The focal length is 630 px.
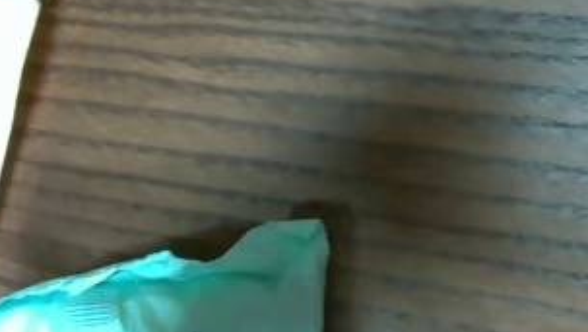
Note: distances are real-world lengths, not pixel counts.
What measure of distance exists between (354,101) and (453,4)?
2.8 centimetres

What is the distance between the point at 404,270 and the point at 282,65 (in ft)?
0.17

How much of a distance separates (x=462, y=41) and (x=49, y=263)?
10.6 cm

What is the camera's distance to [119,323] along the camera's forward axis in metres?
0.12

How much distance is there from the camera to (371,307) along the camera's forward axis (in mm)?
133

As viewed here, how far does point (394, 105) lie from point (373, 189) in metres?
0.02

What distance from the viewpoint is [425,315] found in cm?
13.0

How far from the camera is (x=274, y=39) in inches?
5.43

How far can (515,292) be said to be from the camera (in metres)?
0.12

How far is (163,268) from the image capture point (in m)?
0.12

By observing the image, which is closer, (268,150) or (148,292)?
(148,292)

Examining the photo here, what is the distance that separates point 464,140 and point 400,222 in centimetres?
2.2

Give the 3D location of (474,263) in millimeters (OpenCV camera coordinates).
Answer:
(38, 20, 127)

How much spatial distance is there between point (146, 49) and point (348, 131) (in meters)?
0.05

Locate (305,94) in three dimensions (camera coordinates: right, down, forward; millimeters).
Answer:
(3, -15, 136)

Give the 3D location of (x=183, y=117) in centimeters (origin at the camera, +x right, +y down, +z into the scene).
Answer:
(-2.4, -1.0, 14.4)

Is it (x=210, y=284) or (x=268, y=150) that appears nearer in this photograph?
(x=210, y=284)

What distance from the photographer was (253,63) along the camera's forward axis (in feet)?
0.46

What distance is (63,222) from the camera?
0.15 m

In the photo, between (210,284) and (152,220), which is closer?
(210,284)

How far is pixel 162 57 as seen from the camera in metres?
0.14
